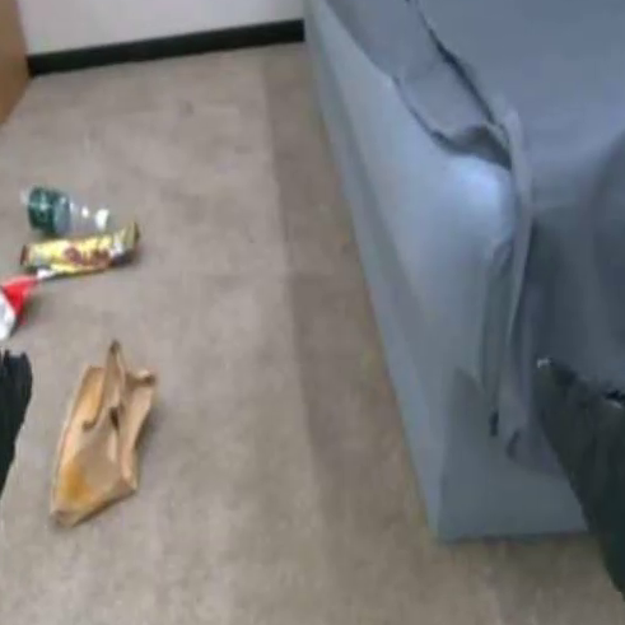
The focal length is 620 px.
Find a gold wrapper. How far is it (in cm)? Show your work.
Pixel: (83, 255)
Edge pixels: (22, 265), (137, 243)
Size in pixels = sqrt((137 - 22)^2 + (265 - 243)^2) = 117 px
True size ≈ 19.9 cm
Distance from the camera = focal length * true size / size in pixels = 620 * 19.9 / 117 = 105.5 cm
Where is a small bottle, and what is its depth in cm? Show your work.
Pixel: (54, 210)
Edge pixels: (24, 201), (101, 231)
Size in pixels = sqrt((101 - 24)^2 + (231 - 201)^2) = 83 px
True size ≈ 14.6 cm
Distance from the camera = focal length * true size / size in pixels = 620 * 14.6 / 83 = 109.1 cm
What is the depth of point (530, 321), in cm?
42.4
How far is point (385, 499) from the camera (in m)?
0.69
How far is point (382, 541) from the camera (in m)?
0.65
